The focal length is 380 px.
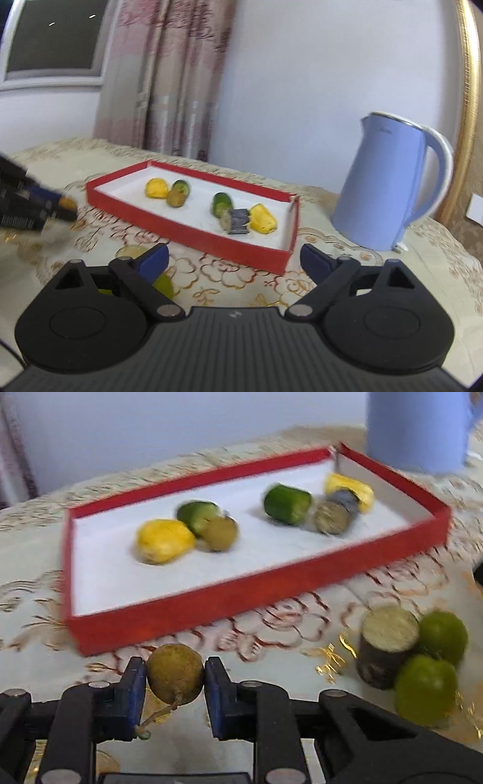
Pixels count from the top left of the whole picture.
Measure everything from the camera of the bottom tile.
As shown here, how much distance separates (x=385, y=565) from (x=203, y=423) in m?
0.912

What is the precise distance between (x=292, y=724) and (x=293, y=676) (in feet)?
0.434

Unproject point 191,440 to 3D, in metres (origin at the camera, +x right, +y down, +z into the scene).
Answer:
(-0.137, -0.439, 1.073)

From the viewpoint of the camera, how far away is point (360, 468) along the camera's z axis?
0.397 meters

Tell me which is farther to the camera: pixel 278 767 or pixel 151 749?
pixel 151 749

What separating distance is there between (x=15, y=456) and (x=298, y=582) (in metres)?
1.040

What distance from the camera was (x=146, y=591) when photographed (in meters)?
0.284

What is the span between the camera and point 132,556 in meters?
0.322

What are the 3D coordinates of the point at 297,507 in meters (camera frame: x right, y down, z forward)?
(0.050, -0.070, 0.329)

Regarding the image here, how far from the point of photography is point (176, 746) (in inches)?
7.13

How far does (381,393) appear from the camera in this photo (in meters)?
0.426

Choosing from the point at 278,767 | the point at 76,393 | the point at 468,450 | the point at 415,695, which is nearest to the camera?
the point at 278,767

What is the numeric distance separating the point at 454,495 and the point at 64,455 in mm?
1107

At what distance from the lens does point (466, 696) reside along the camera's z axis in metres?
0.186

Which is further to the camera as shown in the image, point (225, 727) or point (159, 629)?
point (159, 629)

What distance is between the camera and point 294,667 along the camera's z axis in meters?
0.219

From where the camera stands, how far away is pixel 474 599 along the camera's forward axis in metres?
0.249

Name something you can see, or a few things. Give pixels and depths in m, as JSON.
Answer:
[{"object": "dark stub", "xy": [385, 646], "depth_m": 0.184}, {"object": "brown longan", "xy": [175, 673], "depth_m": 0.124}, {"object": "red tray", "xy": [260, 593], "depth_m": 0.251}]
